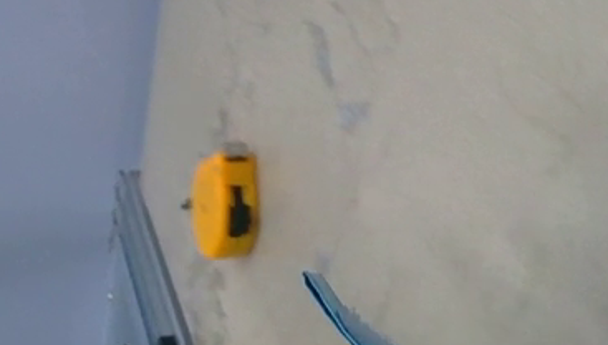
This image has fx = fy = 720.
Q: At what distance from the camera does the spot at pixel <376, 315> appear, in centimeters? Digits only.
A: 27.6
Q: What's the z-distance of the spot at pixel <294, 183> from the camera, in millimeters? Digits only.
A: 350
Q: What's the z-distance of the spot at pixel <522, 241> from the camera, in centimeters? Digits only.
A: 19.9
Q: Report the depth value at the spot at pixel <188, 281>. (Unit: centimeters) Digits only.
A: 53.3
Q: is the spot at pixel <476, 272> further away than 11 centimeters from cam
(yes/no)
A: yes
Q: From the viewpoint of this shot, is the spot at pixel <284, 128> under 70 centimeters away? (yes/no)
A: yes
